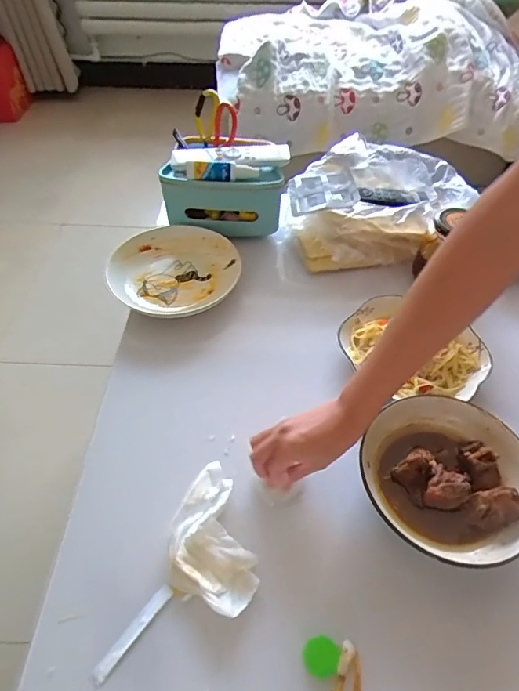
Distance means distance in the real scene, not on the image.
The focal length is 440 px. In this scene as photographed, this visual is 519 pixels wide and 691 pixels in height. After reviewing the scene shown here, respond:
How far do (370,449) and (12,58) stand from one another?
7.279 feet

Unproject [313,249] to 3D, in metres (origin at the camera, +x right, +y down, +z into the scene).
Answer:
(0.091, -0.160, 0.738)

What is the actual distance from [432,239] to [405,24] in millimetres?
929

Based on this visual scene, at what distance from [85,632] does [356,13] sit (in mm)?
1677

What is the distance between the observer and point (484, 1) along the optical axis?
1260 millimetres

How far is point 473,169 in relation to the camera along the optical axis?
1229 millimetres

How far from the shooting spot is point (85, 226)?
58.01 inches

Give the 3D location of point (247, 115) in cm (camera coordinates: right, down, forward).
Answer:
(-3.1, -59.2, 113.9)

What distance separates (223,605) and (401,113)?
3.971 feet

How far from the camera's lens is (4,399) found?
3.521 ft

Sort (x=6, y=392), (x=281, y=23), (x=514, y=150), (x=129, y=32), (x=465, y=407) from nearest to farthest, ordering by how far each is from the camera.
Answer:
(x=465, y=407) < (x=6, y=392) < (x=514, y=150) < (x=281, y=23) < (x=129, y=32)

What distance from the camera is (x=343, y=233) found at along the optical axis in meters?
0.693

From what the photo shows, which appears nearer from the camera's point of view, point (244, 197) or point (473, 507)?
point (473, 507)

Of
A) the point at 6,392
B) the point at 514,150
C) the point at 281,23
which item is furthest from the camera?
the point at 281,23

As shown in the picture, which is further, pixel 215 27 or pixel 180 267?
pixel 215 27

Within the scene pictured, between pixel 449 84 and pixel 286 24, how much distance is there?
56.8 centimetres

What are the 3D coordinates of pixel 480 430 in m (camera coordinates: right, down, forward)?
(0.259, 0.100, 0.520)

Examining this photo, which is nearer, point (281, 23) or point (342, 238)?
point (342, 238)

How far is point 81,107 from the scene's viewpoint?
197.6 cm

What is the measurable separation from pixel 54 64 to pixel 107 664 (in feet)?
7.595

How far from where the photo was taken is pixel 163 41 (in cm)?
190.4

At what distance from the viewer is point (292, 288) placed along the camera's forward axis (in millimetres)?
824
